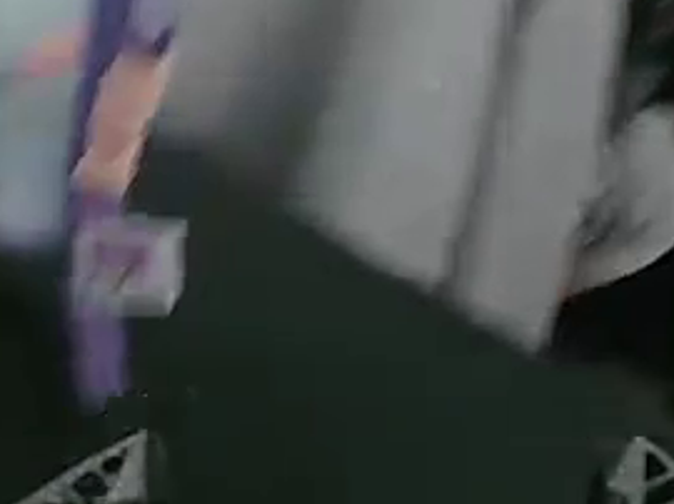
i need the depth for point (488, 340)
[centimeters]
47.8 cm
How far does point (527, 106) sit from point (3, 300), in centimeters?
42.8 cm
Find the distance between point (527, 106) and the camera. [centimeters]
73.4 cm
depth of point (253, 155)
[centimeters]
79.2 cm
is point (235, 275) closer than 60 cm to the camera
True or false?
true
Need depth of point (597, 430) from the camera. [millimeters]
464 mm
